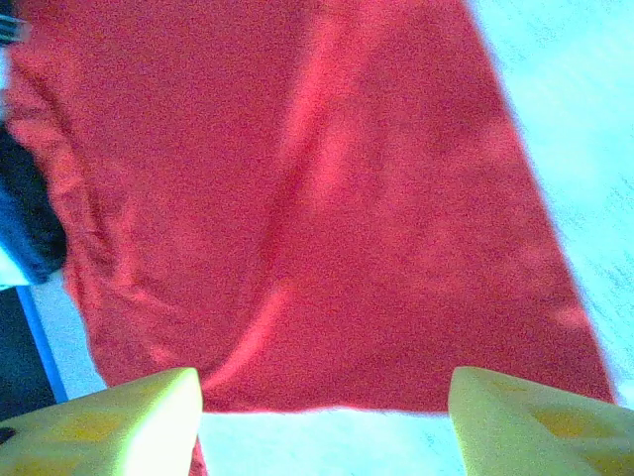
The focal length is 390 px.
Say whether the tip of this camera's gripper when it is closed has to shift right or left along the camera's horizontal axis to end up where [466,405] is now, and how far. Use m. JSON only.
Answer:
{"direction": "right", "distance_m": 0.031}

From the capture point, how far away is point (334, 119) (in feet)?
0.85

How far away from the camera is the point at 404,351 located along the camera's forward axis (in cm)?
26.1

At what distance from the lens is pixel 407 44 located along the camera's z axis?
0.22m

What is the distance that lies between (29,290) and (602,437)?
90.9 centimetres

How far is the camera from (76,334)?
0.62 metres

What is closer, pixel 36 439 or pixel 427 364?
pixel 36 439

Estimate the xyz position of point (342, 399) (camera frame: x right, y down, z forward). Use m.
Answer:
(0.019, 0.122, 0.302)

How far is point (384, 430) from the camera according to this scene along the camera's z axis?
28.4 centimetres

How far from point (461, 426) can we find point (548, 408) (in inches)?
0.92

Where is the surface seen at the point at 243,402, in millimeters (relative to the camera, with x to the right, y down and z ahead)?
(-74, 157, 378)

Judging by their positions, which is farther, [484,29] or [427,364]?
[427,364]

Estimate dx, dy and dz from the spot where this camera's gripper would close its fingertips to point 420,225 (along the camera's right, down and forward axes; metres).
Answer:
(0.061, -0.045, 0.146)

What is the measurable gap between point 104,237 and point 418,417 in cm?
41.8

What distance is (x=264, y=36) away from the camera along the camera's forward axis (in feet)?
0.93

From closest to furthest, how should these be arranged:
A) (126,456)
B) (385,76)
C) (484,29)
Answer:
(126,456) → (484,29) → (385,76)

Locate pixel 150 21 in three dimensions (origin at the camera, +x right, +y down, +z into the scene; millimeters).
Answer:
(-157, -206, 358)

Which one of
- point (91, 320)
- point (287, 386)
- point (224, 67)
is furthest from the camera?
point (91, 320)

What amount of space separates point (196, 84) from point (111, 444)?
0.33m

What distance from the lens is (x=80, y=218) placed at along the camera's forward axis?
1.635ft

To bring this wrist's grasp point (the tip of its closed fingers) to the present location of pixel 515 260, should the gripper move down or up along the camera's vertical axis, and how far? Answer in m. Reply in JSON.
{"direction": "up", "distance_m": 0.025}

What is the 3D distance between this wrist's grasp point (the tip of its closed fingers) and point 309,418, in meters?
0.26

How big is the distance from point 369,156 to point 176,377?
0.20 m

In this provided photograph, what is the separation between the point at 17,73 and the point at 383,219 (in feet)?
1.85

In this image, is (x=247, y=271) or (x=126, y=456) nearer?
(x=126, y=456)

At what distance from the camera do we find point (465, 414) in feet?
0.28

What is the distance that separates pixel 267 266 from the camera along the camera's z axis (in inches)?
12.71
